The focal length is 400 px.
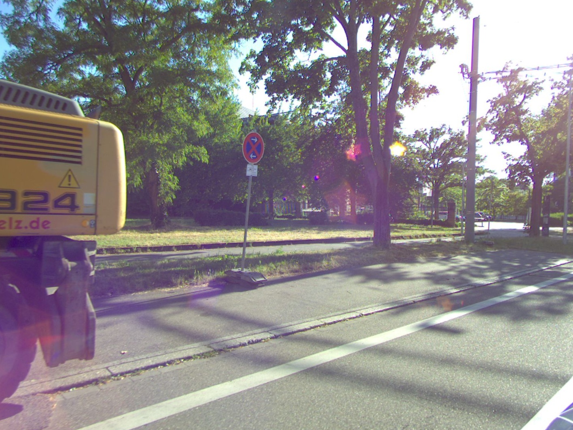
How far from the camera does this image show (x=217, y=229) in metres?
18.0

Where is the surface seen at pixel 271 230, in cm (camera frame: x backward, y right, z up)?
(-1920, -75, -72)

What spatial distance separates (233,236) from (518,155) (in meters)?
22.5

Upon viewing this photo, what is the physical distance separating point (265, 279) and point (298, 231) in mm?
10914

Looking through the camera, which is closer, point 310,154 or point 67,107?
point 67,107

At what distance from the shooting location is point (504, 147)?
2871cm

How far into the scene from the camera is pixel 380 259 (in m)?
12.4

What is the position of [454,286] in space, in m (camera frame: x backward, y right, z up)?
(-9.17, 3.63, -1.51)

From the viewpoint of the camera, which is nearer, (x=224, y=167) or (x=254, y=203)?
(x=224, y=167)

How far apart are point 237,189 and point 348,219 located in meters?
17.4

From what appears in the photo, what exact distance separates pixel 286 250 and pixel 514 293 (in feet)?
21.9

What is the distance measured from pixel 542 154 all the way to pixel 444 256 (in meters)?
18.4

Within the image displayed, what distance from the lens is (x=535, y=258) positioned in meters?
15.5

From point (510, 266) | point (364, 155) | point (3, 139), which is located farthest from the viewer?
point (364, 155)

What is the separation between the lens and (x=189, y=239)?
13186 mm

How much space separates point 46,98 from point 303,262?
300 inches

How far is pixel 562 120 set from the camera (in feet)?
91.7

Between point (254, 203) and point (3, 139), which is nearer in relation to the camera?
point (3, 139)

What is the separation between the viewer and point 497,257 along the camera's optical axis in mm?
14889

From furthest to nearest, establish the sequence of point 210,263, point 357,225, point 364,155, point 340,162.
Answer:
point 340,162
point 357,225
point 364,155
point 210,263

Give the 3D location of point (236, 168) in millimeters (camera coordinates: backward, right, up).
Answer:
(-37910, -4818, 4306)

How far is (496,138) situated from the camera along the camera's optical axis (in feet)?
108

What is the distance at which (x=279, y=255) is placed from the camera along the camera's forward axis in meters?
10.6
